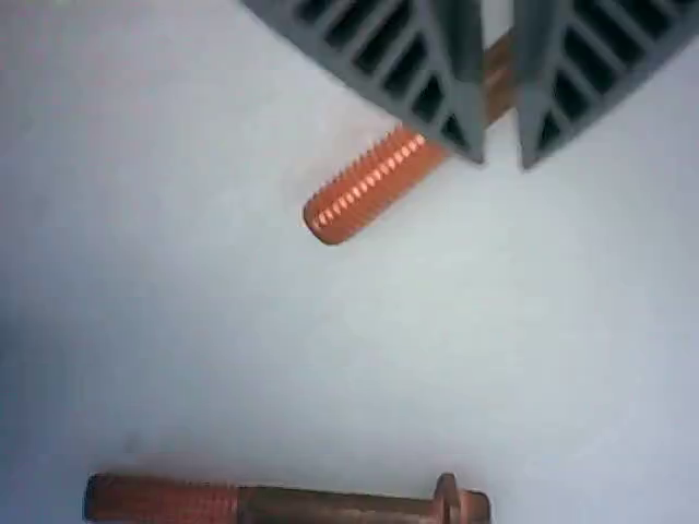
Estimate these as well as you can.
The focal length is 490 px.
Q: Need depth of point [82, 474] from the camera. In millimeters, please. Just the number.
A: 183
Q: Camera-to-point [696, 350] range? In millimeters, please. Just the number.
A: 171
Q: How far from the camera would you say point [211, 475] is? In millimeters, please. Just the number.
A: 176
Q: distance from point [696, 350] to point [67, 476]? In millimeters, please. Just the number.
A: 231
Q: How far off is point [67, 476] from whoever took this picture? In millimeters, please. Just the number.
A: 183
Q: Now find how far point [211, 475] is from point [82, 474]. In millimeters, please. Just the number.
A: 51
